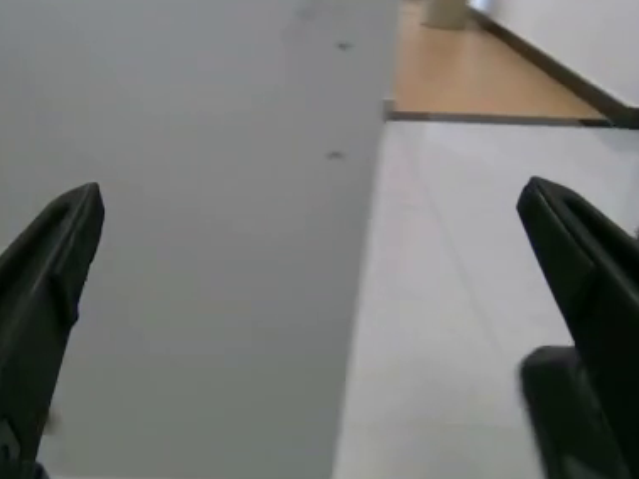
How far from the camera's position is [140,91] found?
0.479m

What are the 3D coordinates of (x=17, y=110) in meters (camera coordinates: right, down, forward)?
(-0.268, -0.115, 0.469)

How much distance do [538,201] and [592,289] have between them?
2.5cm

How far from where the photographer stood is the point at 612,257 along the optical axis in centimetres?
10.5

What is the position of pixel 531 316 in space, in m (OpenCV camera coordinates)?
(0.454, 0.165, 1.229)

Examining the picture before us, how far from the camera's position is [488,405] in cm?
101.0

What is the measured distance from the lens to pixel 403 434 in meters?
0.937

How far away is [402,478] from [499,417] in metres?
0.232

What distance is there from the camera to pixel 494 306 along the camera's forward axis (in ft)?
4.088

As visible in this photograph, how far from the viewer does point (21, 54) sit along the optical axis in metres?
0.447

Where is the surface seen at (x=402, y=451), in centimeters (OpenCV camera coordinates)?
(13.1, 34.1, 90.8)

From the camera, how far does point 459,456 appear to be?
91.3cm

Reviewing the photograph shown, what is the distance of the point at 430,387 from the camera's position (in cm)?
103.1

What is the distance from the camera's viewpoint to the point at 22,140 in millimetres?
483

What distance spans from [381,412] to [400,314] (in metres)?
0.272
